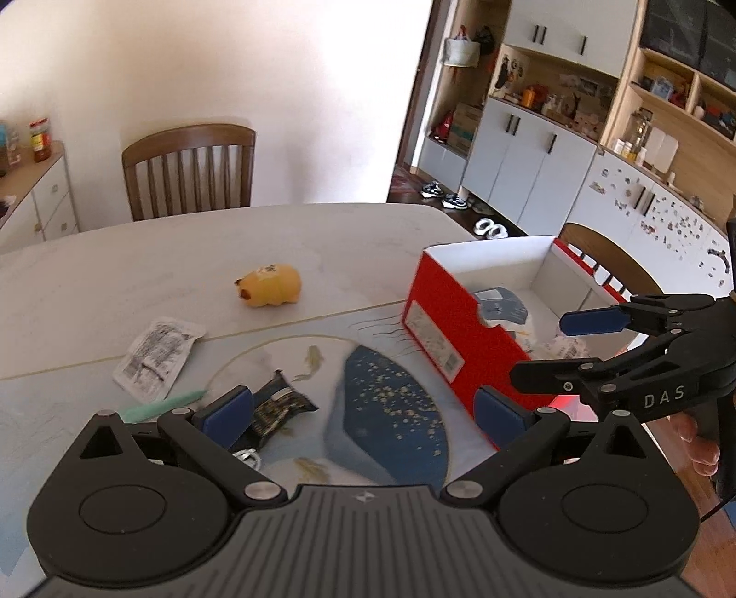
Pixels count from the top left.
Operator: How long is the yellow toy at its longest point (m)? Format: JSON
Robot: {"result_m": 0.07}
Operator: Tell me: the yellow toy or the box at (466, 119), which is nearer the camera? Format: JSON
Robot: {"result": "yellow toy"}
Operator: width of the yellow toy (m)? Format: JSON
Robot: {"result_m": 0.05}
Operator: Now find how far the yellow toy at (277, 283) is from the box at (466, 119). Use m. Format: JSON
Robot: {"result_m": 2.62}
